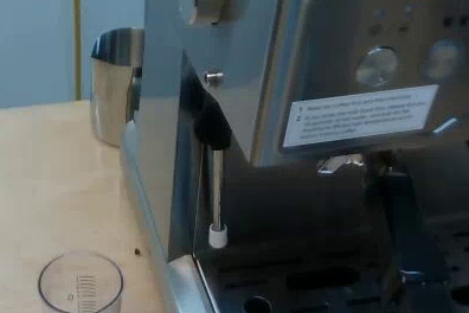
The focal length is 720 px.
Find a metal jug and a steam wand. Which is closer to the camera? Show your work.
Metal jug: at (116, 82), depth ≈ 66.9 cm
Steam wand: at (217, 185), depth ≈ 47.2 cm
Comparison: 47.2 < 66.9
Closer to the camera: steam wand
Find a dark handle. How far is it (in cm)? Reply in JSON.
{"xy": [409, 244], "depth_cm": 33.9}
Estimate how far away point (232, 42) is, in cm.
34.7
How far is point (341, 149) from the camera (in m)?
0.340
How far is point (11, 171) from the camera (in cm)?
68.4
